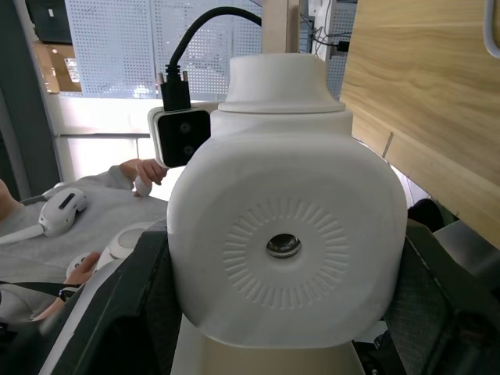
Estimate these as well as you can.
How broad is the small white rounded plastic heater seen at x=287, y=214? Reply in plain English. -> About 0.056 meters, judging by the image.
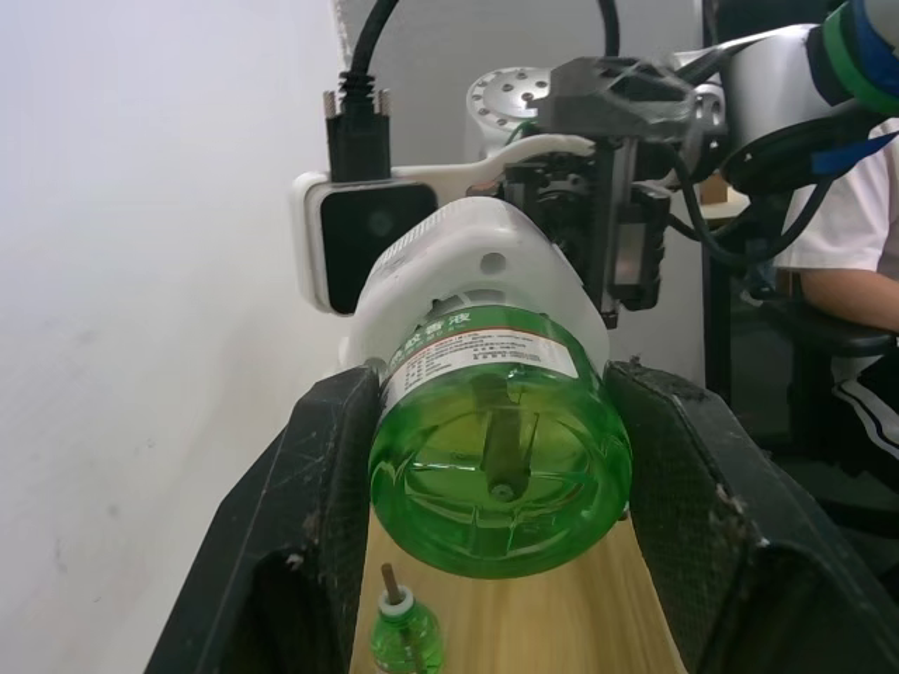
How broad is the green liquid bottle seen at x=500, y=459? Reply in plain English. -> About 0.038 meters, judging by the image.
